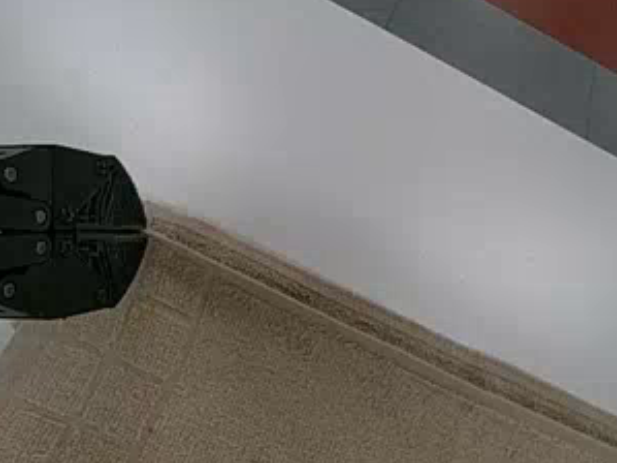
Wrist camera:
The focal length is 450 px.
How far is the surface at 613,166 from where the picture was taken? 0.369 meters.
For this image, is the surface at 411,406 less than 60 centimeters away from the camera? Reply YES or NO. YES.
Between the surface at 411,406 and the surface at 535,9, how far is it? 2.155 meters.
